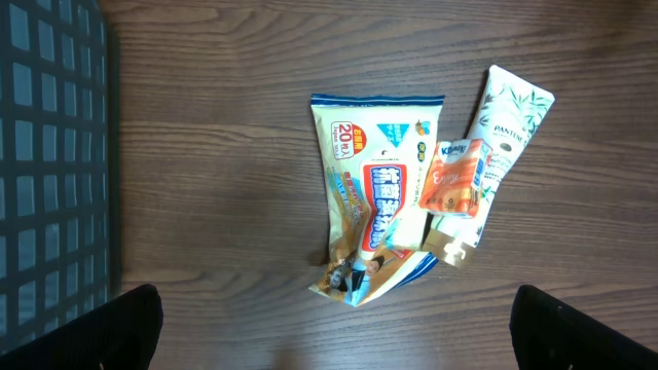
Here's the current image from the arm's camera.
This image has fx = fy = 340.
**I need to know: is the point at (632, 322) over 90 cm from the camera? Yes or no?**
No.

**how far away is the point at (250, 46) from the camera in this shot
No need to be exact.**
35 cm from the camera.

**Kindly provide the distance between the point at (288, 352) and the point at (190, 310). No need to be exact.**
approx 12 cm

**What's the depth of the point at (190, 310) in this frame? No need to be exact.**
The camera is 37 cm from the point at (190, 310).

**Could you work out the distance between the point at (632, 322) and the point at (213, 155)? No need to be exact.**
Estimated: 51 cm.

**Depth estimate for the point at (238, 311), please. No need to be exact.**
I'd say 37 cm.

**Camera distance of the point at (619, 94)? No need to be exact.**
37 cm or so.

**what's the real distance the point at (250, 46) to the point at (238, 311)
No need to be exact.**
I get 29 cm.

